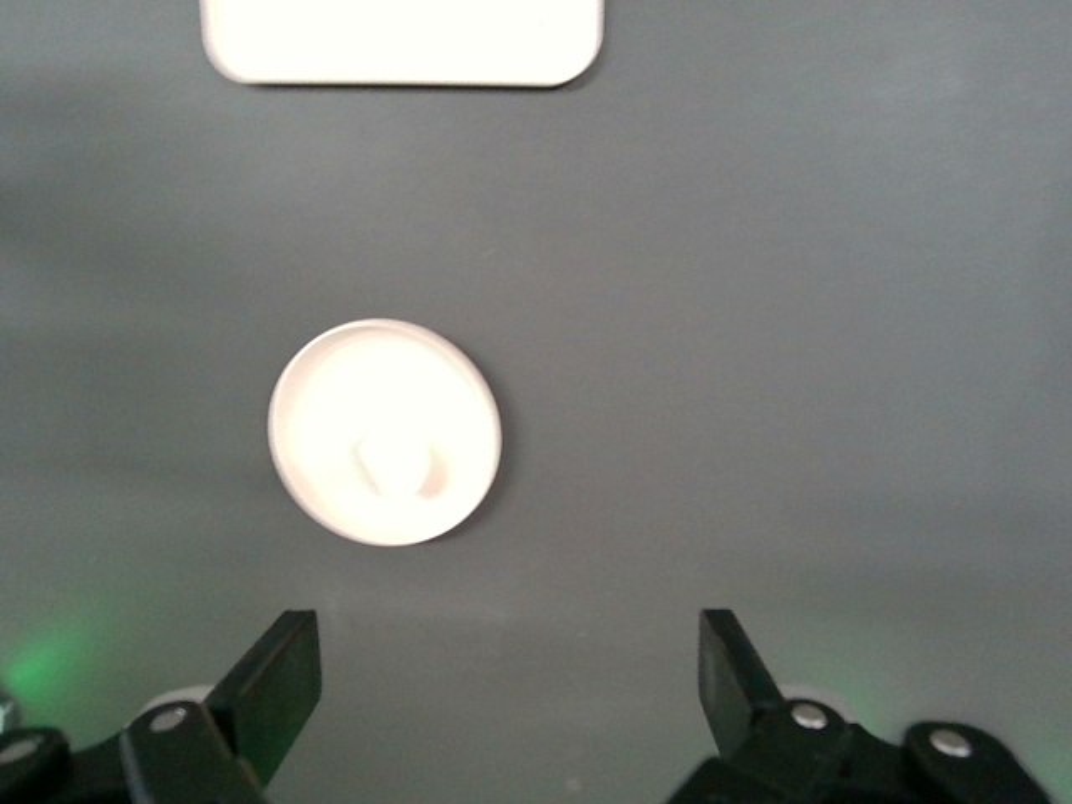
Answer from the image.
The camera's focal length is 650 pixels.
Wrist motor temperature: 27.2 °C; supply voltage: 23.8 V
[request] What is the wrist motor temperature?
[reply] The wrist motor temperature is 27.2 °C.
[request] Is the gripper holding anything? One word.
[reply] No
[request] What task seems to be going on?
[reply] The open gripper seems to be approaching a round white object on a grey surface, perhaps to pick it up.
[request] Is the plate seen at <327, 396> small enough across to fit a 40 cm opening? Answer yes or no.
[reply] Yes.
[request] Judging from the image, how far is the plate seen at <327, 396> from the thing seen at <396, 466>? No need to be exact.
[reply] 9 cm.
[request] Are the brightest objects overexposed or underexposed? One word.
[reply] Overexposed
